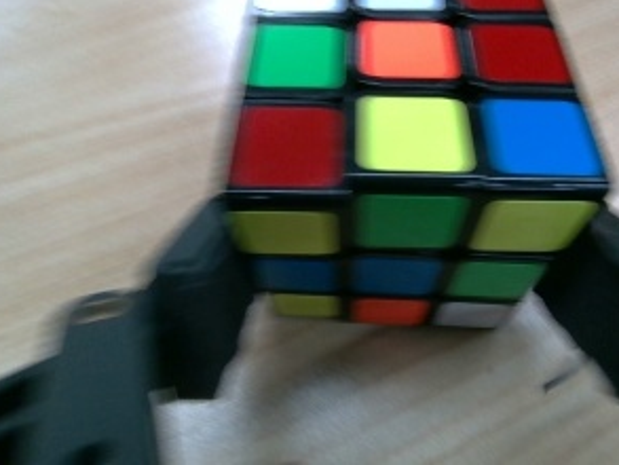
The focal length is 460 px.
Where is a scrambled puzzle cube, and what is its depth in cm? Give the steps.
Pixel: (417, 180)
Edges: (234, 140), (595, 149)
Size in pixels = √((595 − 234)² + (149 − 140)²) = 361 px
Actual size ≈ 5.1 cm
Distance = focal length × actual size ÷ size in pixels = 460 × 5.1 ÷ 361 = 6.5 cm
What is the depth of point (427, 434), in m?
0.10
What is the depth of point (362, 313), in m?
0.10
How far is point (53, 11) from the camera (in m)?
0.18
